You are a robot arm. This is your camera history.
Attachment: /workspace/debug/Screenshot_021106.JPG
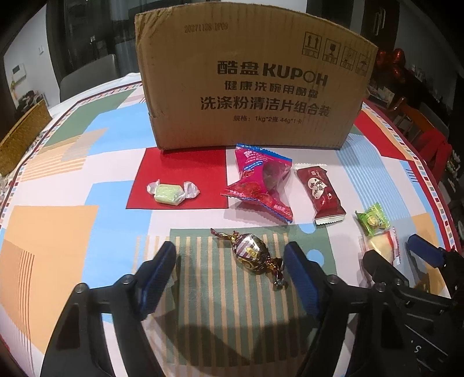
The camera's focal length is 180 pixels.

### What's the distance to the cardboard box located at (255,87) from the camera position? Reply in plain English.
The cardboard box located at (255,87) lies at roughly 13 cm from the camera.

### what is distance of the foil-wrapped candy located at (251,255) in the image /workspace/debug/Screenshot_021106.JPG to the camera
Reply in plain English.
The foil-wrapped candy located at (251,255) in the image /workspace/debug/Screenshot_021106.JPG appears at a camera distance of 11 cm.

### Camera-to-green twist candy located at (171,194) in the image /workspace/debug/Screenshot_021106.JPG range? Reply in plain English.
From where the picture was taken, the green twist candy located at (171,194) in the image /workspace/debug/Screenshot_021106.JPG is about 15 cm away.

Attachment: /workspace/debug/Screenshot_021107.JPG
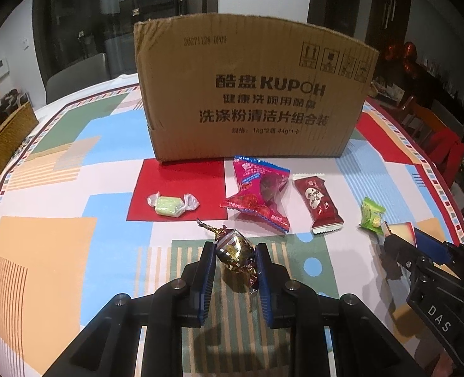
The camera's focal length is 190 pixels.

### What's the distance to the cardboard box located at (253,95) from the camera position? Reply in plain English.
From where the picture was taken, the cardboard box located at (253,95) is about 16 cm away.

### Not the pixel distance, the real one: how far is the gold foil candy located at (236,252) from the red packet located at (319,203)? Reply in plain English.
Between the gold foil candy located at (236,252) and the red packet located at (319,203), the distance is 10 cm.

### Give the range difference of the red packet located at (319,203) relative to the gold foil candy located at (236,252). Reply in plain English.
The front-to-back separation from the gold foil candy located at (236,252) back to the red packet located at (319,203) is 5 cm.

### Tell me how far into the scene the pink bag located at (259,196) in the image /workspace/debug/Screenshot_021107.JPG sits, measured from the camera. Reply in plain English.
The scene depth at the pink bag located at (259,196) in the image /workspace/debug/Screenshot_021107.JPG is 15 cm.

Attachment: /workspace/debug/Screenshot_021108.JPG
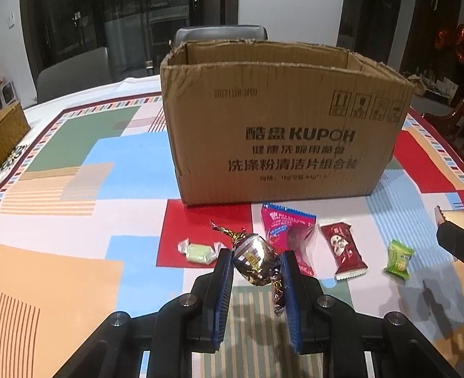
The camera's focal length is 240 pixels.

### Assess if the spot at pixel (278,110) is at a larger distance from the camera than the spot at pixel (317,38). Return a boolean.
False

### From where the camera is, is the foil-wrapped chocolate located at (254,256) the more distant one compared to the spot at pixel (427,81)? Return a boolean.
False

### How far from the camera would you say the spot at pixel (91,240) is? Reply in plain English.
From the lens, the spot at pixel (91,240) is about 23 cm away.

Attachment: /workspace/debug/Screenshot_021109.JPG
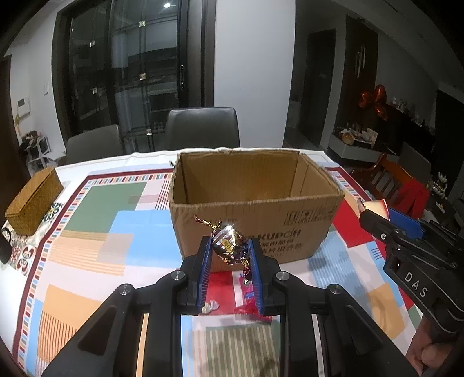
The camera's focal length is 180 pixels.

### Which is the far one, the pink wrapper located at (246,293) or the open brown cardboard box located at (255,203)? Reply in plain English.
Looking at the pink wrapper located at (246,293) and the open brown cardboard box located at (255,203), the one further back is the pink wrapper.

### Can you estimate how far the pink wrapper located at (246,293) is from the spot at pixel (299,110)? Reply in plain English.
The direct distance between the spot at pixel (299,110) and the pink wrapper located at (246,293) works out to 362 cm.

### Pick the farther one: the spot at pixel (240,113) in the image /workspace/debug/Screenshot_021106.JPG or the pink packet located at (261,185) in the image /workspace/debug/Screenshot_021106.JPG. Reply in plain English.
Out of the spot at pixel (240,113) in the image /workspace/debug/Screenshot_021106.JPG and the pink packet located at (261,185) in the image /workspace/debug/Screenshot_021106.JPG, the one further from the camera is the spot at pixel (240,113) in the image /workspace/debug/Screenshot_021106.JPG.

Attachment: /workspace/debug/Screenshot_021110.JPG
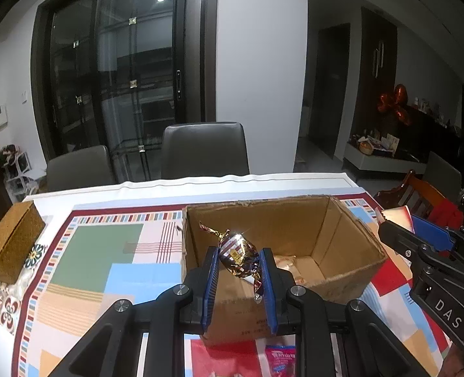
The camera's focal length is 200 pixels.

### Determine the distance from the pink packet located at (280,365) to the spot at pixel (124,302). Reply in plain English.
As the crow flies, the pink packet located at (280,365) to the spot at pixel (124,302) is 23 cm.

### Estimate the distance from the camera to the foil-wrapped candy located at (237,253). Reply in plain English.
The photo places the foil-wrapped candy located at (237,253) at a depth of 11 cm.

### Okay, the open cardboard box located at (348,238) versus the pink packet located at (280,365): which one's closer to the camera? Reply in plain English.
Between the pink packet located at (280,365) and the open cardboard box located at (348,238), the nearer to the camera turns out to be the pink packet.

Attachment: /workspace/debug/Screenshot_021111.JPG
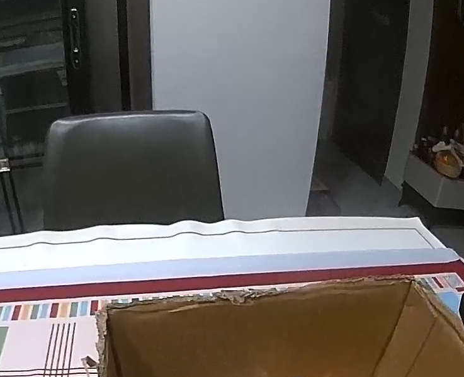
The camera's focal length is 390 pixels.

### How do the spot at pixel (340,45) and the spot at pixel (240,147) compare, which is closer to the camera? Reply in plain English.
Out of the spot at pixel (340,45) and the spot at pixel (240,147), closest to the camera is the spot at pixel (240,147).

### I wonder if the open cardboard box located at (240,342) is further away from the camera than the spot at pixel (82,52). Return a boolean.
False

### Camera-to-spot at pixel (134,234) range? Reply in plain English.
In this image, the depth of the spot at pixel (134,234) is roughly 56 cm.

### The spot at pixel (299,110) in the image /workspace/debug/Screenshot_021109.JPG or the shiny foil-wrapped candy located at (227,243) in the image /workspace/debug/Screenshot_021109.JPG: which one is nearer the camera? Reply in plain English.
Between the spot at pixel (299,110) in the image /workspace/debug/Screenshot_021109.JPG and the shiny foil-wrapped candy located at (227,243) in the image /workspace/debug/Screenshot_021109.JPG, the lens is nearest to the shiny foil-wrapped candy located at (227,243) in the image /workspace/debug/Screenshot_021109.JPG.

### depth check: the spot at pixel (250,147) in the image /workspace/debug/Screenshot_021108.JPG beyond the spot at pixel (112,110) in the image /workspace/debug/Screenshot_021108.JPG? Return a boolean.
False

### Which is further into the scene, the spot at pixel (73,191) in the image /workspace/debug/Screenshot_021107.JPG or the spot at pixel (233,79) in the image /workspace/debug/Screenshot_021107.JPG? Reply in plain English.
Of the spot at pixel (73,191) in the image /workspace/debug/Screenshot_021107.JPG and the spot at pixel (233,79) in the image /workspace/debug/Screenshot_021107.JPG, the one with the larger depth is the spot at pixel (73,191) in the image /workspace/debug/Screenshot_021107.JPG.

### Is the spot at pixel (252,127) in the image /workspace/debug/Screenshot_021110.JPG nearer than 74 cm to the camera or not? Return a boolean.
False

